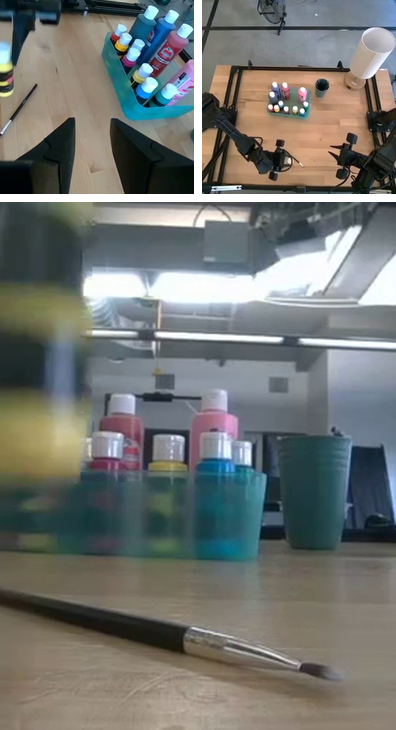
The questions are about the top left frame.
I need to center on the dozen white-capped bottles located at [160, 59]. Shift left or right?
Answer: Right
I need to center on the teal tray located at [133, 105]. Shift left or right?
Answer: Right
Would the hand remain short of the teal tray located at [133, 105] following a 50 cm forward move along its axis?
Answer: No
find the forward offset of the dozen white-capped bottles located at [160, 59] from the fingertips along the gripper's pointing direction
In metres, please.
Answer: 0.371 m
